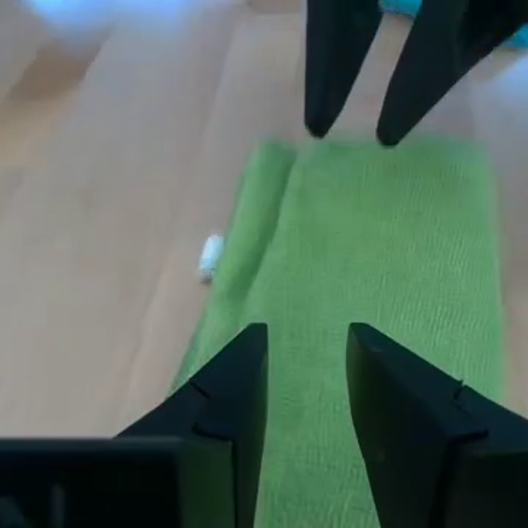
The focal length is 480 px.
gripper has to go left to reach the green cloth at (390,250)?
Nope
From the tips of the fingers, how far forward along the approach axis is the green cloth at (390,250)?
Around 9.4 cm
